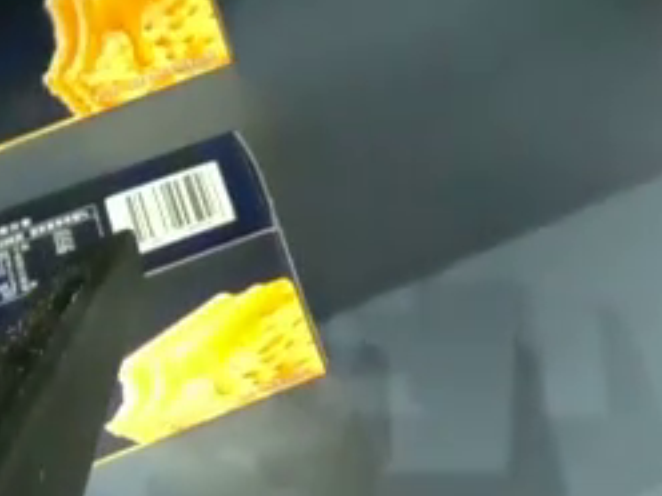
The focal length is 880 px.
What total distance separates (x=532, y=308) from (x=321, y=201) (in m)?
0.093

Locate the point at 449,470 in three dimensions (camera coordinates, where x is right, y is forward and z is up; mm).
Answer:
(41, 293, -76)

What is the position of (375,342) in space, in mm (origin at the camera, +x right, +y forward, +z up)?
(17, 319, -35)

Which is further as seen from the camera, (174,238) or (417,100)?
(417,100)

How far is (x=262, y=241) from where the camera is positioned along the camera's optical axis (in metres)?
0.227

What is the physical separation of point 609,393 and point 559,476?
0.036 m

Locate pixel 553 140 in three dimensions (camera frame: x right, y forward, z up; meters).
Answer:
(0.092, 0.354, 0.044)

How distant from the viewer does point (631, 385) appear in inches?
11.80

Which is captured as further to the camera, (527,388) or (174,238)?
(527,388)

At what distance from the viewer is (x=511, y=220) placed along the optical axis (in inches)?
13.29

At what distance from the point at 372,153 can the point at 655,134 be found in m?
0.115

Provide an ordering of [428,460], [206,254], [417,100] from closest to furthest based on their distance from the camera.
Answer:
1. [206,254]
2. [428,460]
3. [417,100]

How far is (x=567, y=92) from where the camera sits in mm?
365

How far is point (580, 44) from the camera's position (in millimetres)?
376

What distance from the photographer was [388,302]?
0.326 m

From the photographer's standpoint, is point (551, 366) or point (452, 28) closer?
point (551, 366)

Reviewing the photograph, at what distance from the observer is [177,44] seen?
1.215 ft

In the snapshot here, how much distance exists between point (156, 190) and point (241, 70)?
168 millimetres

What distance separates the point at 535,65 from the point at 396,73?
5.9 centimetres

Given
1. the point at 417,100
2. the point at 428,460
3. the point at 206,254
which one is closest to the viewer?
the point at 206,254

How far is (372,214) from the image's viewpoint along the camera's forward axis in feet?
1.134

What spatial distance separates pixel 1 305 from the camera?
8.72 inches

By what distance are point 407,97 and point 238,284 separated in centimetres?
16.2
